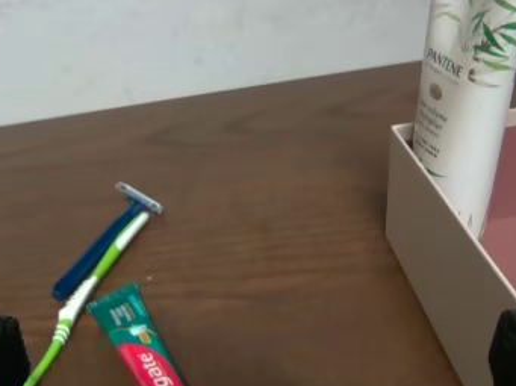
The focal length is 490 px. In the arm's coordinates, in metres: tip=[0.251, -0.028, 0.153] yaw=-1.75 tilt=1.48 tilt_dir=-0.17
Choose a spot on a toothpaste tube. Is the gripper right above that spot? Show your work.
Toothpaste tube: at (118, 312)
Where the gripper would land: below the picture
Offset right in the picture ≈ -0.095 m
Offset up in the picture ≈ 0.155 m
Picture right, in the arm's axes = (cos(yaw), sin(yaw)) = (cos(-1.75), sin(-1.75)) = (-0.178, -0.984)
Picture up, in the arm's axes = (-sin(yaw), cos(yaw)) = (0.984, -0.178)
Move = offset right × picture right + offset up × picture up = -0.095 × (-0.178, -0.984) + 0.155 × (0.984, -0.178) = (0.169, 0.066) m
Target = tip + move = (0.251, -0.028) + (0.169, 0.066) = (0.420, 0.038) m
Distance to move = √(0.169² + 0.066²) = 0.181 m
Lined up (within 0.02 m)? 0.181 ≥ 0.02, so no
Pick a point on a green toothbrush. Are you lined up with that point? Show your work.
Green toothbrush: at (71, 308)
Where the gripper would land: below the picture
Offset right in the picture ≈ -0.129 m
Offset up in the picture ≈ 0.162 m
Picture right, in the arm's axes = (cos(yaw), sin(yaw)) = (cos(-1.75), sin(-1.75)) = (-0.178, -0.984)
Picture up, in the arm's axes = (-sin(yaw), cos(yaw)) = (0.984, -0.178)
Move = offset right × picture right + offset up × picture up = -0.129 × (-0.178, -0.984) + 0.162 × (0.984, -0.178) = (0.182, 0.098) m
Target = tip + move = (0.251, -0.028) + (0.182, 0.098) = (0.433, 0.070) m
Distance to move = √(0.182² + 0.098²) = 0.207 m
Lined up (within 0.02 m)? 0.207 ≥ 0.02, so no
